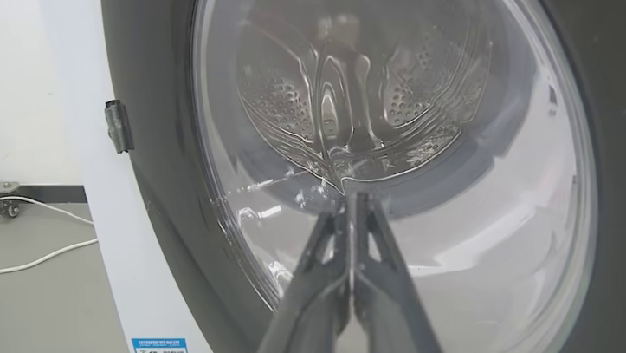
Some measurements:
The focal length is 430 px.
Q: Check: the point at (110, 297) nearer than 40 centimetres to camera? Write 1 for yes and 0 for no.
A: 0
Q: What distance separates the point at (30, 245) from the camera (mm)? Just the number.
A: 1011
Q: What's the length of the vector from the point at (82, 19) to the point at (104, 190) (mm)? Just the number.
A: 174
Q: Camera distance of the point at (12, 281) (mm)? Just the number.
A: 910
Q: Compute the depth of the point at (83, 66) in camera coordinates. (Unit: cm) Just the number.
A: 41.0
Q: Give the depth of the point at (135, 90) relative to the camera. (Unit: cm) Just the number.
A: 38.3
